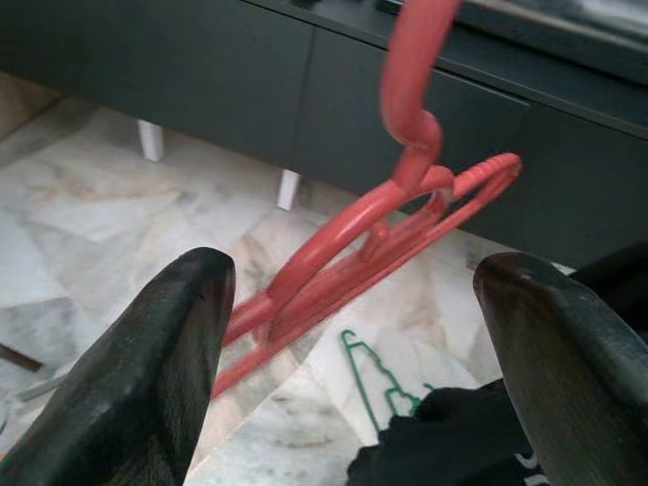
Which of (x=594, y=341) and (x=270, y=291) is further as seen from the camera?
(x=270, y=291)

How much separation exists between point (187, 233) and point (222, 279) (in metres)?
0.925

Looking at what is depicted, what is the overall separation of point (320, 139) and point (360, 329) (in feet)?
1.371

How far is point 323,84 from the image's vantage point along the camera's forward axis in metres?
0.714

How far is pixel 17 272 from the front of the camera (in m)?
0.828

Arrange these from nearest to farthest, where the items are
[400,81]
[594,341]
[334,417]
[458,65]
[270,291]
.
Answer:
1. [594,341]
2. [400,81]
3. [270,291]
4. [458,65]
5. [334,417]

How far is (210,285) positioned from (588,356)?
0.066m

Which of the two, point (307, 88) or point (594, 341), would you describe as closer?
point (594, 341)

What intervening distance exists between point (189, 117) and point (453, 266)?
728mm

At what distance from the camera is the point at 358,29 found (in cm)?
63.1

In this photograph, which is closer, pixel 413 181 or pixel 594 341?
pixel 594 341

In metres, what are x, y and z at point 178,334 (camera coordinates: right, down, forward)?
(-0.024, 0.015, 0.065)

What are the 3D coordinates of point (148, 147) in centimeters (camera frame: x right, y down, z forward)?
(-45.5, -24.0, 103.3)

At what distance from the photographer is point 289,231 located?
3.368 ft

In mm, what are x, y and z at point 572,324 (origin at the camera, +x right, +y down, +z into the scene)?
(40, 13, 67)

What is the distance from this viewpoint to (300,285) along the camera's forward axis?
111 mm

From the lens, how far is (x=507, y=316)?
86 mm

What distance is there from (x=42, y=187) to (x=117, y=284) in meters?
0.323

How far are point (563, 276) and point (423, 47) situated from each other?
2.08 inches

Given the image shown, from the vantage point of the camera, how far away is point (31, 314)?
789mm

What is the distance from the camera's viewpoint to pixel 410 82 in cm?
8.3

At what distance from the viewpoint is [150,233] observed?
0.940 meters

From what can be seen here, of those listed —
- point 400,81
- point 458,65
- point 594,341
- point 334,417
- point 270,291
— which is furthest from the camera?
point 334,417
